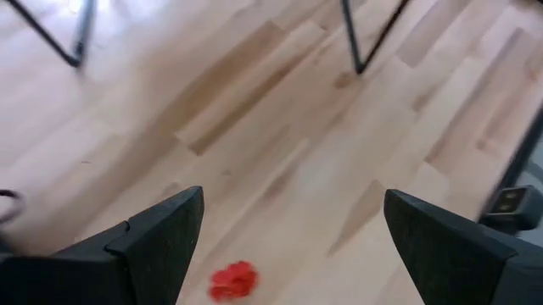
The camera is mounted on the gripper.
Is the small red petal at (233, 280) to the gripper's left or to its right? That's left.
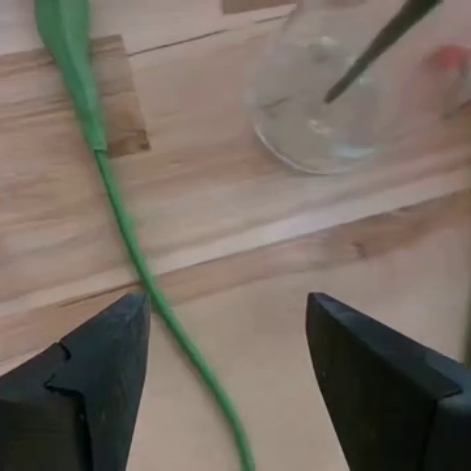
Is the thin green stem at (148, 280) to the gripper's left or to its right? That's left.
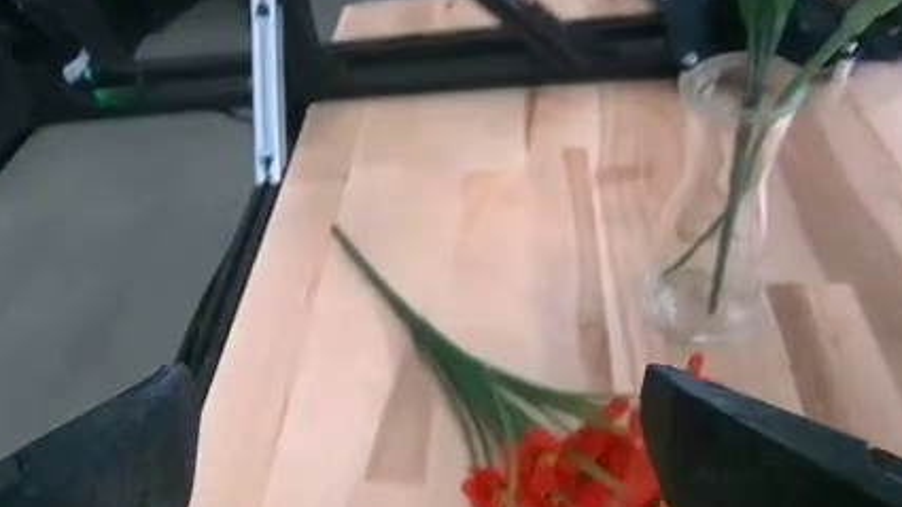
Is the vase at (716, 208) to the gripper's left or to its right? That's right.
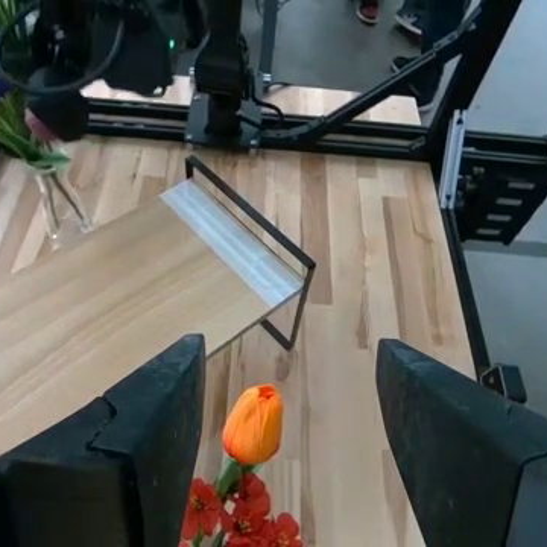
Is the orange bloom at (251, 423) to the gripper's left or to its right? That's left.
